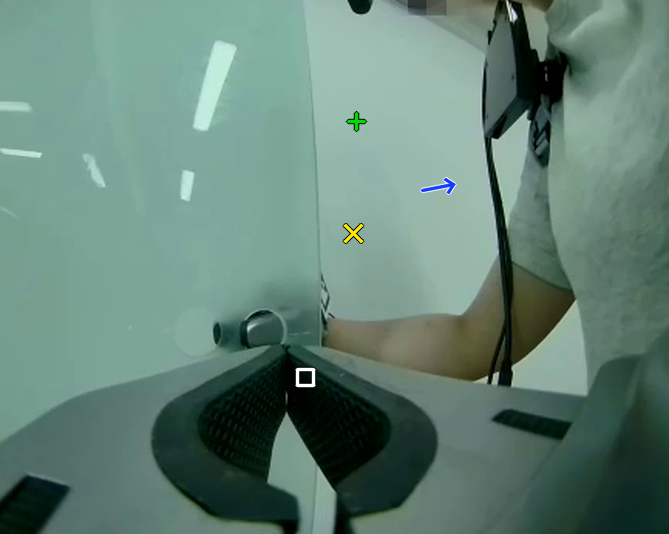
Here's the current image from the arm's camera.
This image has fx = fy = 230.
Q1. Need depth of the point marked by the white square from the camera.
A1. The point marked by the white square sits about 101 millimeters away.

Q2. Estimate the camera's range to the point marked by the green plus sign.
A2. Around 439 millimeters.

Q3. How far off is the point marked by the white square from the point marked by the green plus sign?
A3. It comes to 494 millimeters.

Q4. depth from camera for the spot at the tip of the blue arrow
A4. The spot at the tip of the blue arrow sits about 519 millimeters away.

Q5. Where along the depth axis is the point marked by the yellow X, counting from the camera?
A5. Maybe 419 millimeters.

